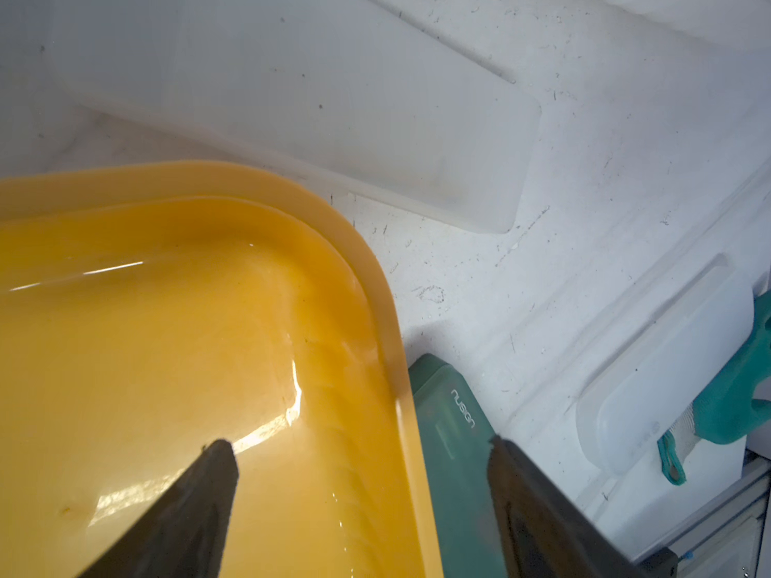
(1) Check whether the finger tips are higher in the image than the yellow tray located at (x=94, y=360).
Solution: no
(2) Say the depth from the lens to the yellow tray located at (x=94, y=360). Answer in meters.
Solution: 0.135
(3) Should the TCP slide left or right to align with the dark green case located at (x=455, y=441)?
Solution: right
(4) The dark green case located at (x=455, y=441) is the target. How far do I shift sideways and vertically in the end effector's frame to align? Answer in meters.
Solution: 0.046 right / 0.077 down
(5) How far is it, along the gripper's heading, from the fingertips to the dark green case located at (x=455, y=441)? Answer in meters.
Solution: 0.065
